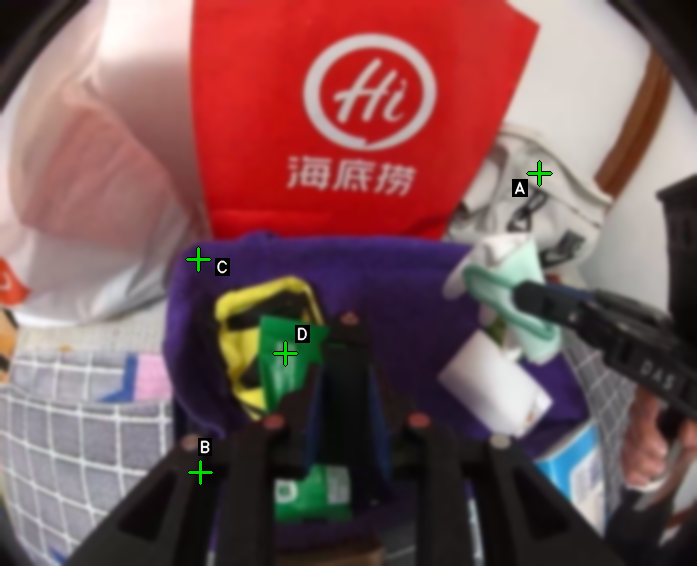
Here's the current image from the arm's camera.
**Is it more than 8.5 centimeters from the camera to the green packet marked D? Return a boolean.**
True

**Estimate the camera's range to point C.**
17.6 centimeters.

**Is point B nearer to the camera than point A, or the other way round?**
Point B.

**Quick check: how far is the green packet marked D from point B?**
9.5 centimeters.

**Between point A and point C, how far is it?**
33.8 centimeters.

